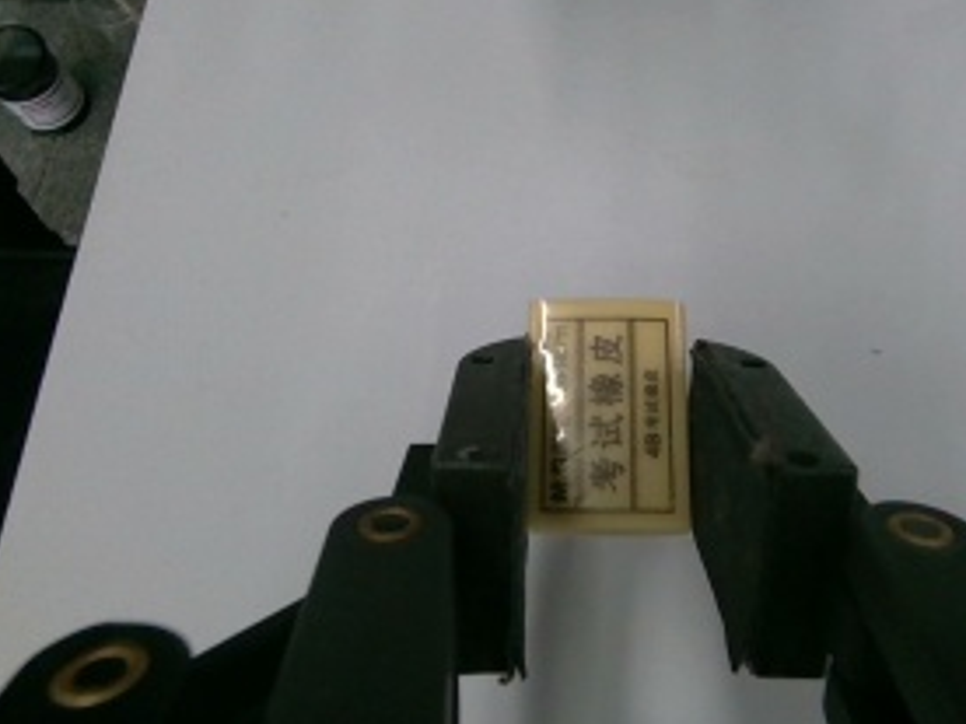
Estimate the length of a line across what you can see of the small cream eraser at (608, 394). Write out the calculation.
Actual size ~ 2.9 cm
Endpoints: (606, 299), (611, 529)
Size in pixels = sqrt((611 - 606)**2 + (529 - 299)**2) = 230 px
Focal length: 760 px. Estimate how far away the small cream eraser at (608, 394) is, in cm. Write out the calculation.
Depth = focal length * actual size / size in pixels = 760 * 2.9 / 230 = 9.6 cm
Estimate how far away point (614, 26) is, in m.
0.172
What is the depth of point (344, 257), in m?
0.154
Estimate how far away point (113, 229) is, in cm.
15.8
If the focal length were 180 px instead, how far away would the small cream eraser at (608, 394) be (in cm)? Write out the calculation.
Depth = focal length * actual size / size in pixels = 180 * 2.9 / 230 = 2.3 cm
